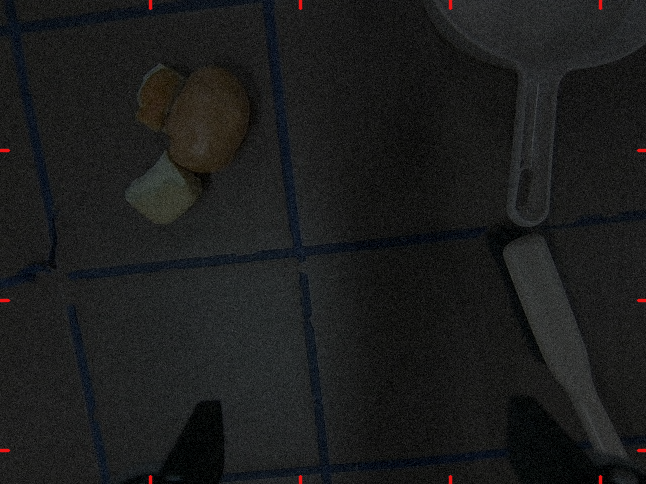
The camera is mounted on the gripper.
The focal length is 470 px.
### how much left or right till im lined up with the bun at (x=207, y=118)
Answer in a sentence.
The sideways correction needed to align the end effector with the bun at (x=207, y=118) is 0.114m to the left.

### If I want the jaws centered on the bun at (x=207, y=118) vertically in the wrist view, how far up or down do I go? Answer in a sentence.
In the tool frame, the up-or-down offset from the tool line to the bun at (x=207, y=118) is 0.136m up.

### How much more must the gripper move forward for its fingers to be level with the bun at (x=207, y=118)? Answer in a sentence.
In the gripper's forward direction, the gap from the tips to the bun at (x=207, y=118) measures 0.251m.

